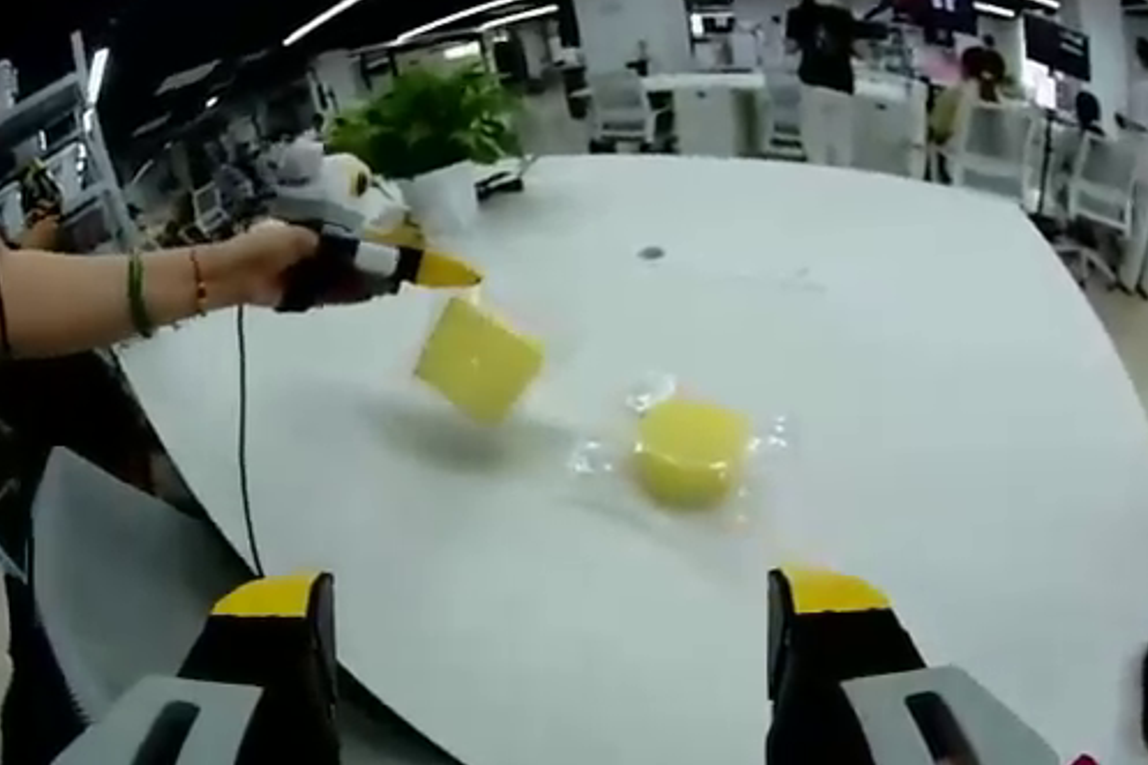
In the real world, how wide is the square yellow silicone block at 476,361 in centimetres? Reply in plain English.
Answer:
Edge to edge, the square yellow silicone block at 476,361 spans 9.2 centimetres.
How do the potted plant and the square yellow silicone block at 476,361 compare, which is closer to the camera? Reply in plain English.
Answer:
Of the two, the potted plant and the square yellow silicone block at 476,361, the one nearest the camera is the square yellow silicone block.
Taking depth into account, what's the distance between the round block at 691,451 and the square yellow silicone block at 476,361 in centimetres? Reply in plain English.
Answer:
The 3D distance between the round block at 691,451 and the square yellow silicone block at 476,361 comes to 18.1 centimetres.
